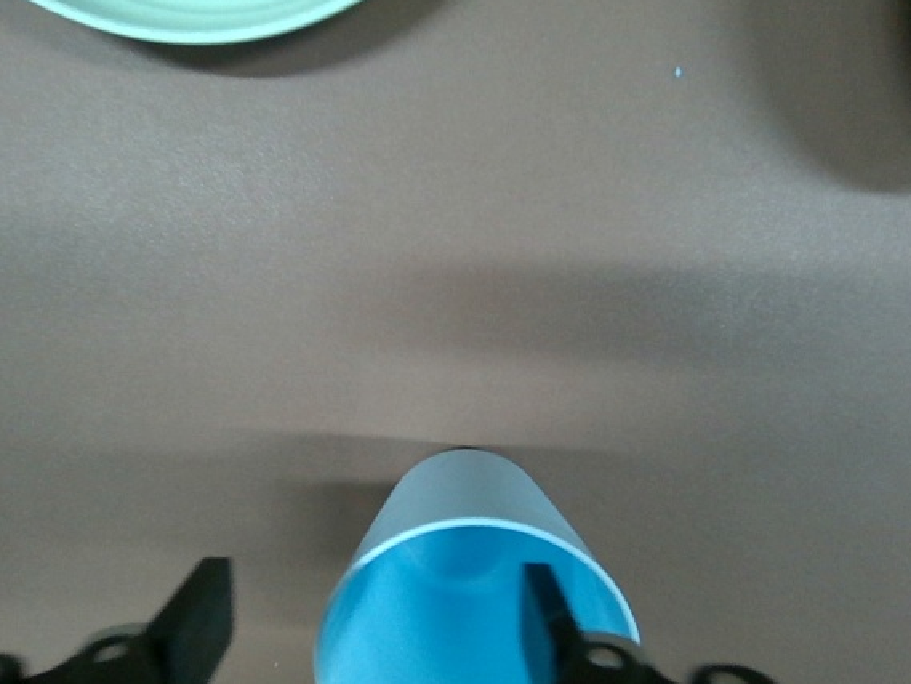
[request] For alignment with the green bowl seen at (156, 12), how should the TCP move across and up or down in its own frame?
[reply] Left by 2.6 inches; up by 6.6 inches.
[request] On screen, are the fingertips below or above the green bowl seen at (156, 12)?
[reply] Below.
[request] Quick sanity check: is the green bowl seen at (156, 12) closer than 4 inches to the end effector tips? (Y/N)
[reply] N.
